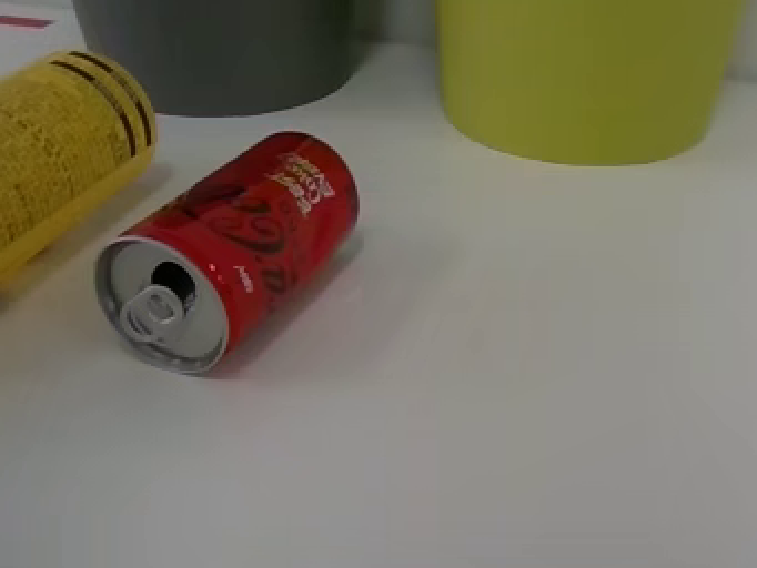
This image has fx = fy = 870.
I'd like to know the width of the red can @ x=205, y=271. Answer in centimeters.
Best guess: 5.1 centimeters.

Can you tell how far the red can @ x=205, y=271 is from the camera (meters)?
I'd estimate 0.280 meters.

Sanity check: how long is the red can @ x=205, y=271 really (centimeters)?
Around 10.9 centimeters, longest side.

